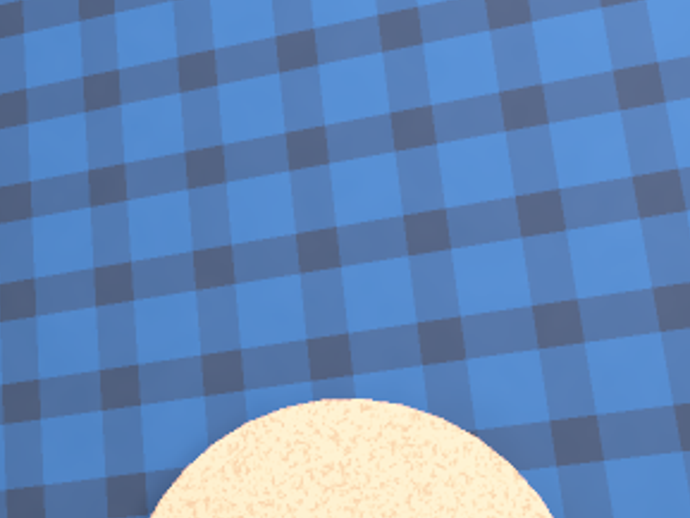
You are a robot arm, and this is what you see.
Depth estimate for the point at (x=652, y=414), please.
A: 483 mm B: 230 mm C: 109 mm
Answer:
B
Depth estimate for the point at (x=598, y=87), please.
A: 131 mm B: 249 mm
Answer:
B
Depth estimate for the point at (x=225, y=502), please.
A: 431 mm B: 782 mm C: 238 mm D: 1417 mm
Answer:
C
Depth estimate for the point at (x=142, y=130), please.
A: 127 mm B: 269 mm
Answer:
B
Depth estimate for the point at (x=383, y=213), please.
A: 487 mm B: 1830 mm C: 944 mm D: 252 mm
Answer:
D
